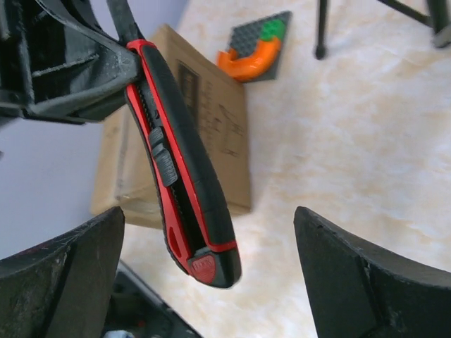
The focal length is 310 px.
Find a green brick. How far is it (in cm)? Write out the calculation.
Position in the image: (274, 27)
Edges: (261, 29), (285, 29)
Apparent size = 285 - 261 = 24 px
Actual size: about 3.9 cm
Distance = focal length * actual size / apparent size = 310 * 3.9 / 24 = 50.4 cm
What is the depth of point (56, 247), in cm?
9.2
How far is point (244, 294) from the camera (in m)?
0.44
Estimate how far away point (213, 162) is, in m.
0.42
